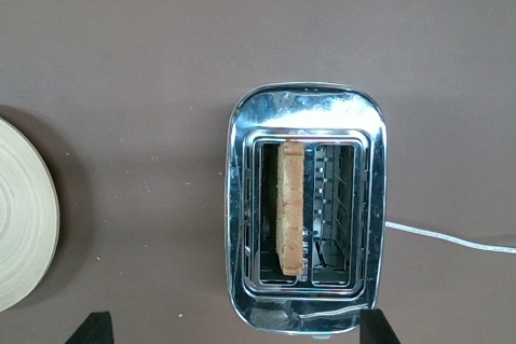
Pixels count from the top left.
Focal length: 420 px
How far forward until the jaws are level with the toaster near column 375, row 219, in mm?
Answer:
About 237 mm.
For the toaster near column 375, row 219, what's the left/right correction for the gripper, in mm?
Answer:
I'd say 119 mm right.
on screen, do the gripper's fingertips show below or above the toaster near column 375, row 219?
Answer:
In the picture, the gripper's fingertips are below the toaster near column 375, row 219.
